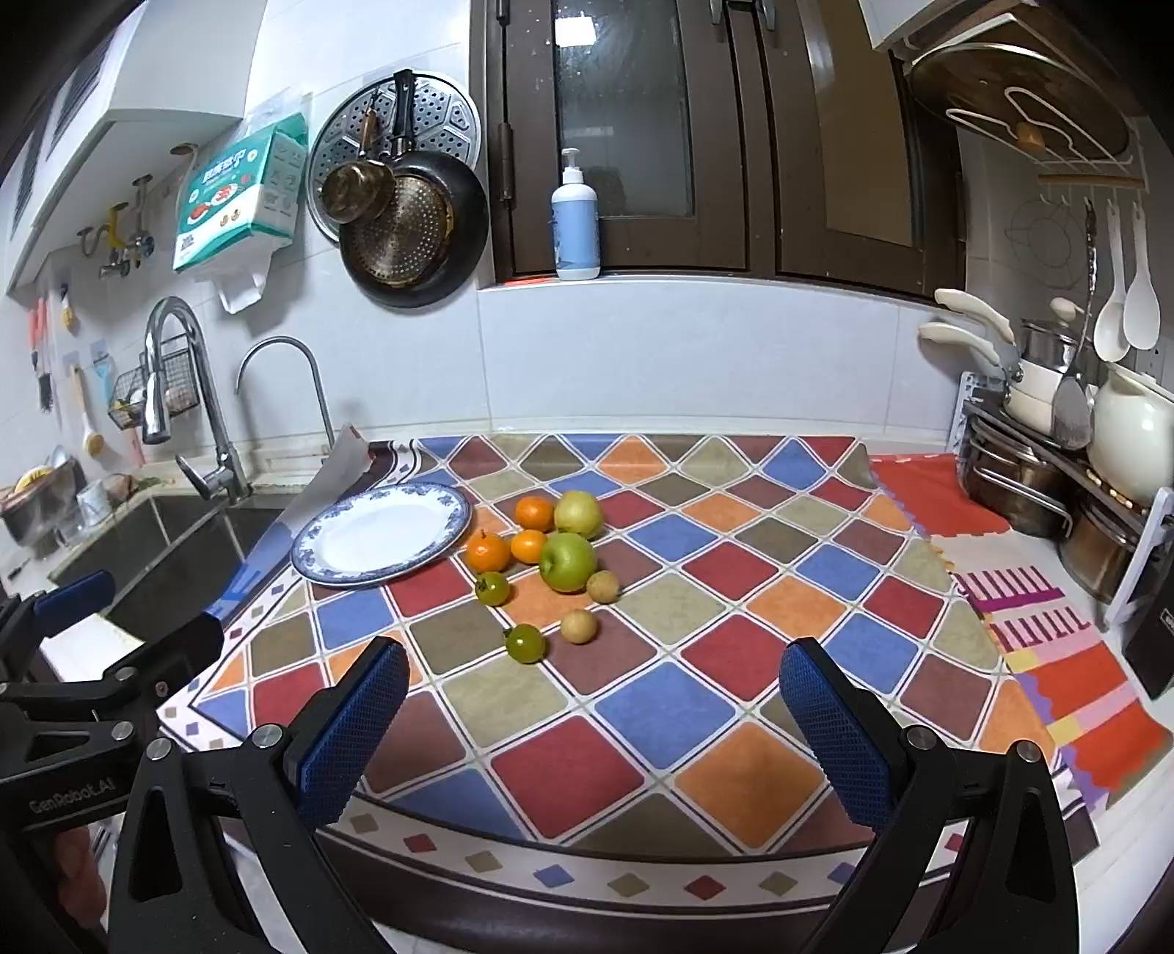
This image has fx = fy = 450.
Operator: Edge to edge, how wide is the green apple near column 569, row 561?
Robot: I'd put it at 4.6 centimetres.
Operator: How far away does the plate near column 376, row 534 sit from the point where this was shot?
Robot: It's roughly 47.8 centimetres from the lens.
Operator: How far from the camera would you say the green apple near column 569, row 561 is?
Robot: The camera is 36.3 centimetres from the green apple near column 569, row 561.
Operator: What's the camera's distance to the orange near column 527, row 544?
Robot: It's 41.3 centimetres away.
